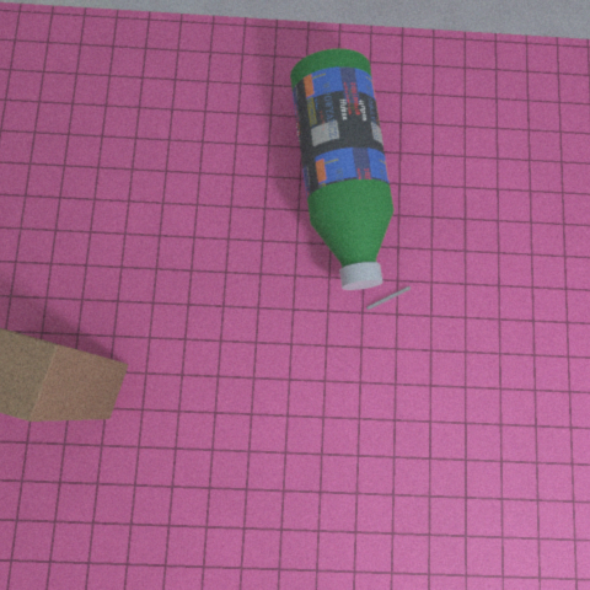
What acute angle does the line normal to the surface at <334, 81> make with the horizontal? 87 degrees
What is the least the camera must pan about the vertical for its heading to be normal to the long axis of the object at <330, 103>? 83 degrees
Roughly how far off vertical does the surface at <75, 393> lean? 0 degrees
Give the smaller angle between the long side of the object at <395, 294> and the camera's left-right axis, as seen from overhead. 26 degrees
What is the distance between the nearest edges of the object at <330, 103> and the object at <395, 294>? 18 millimetres
